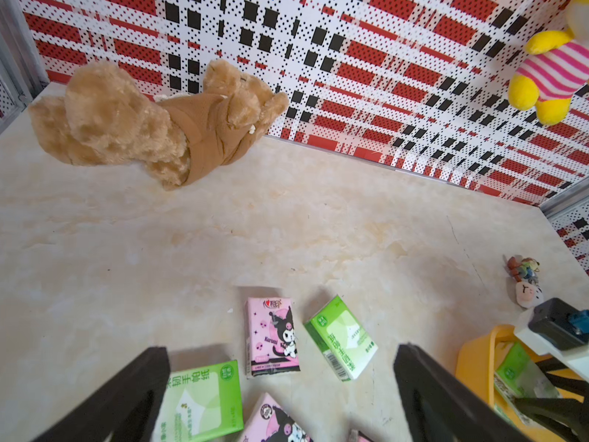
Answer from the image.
the green packet @ (347, 346) sideways correction ... right 76 millimetres
the corner pink packet @ (271, 341) sideways correction ... left 9 millimetres
the green packet @ (347, 346) approach depth from the jaw tips ... 126 millimetres
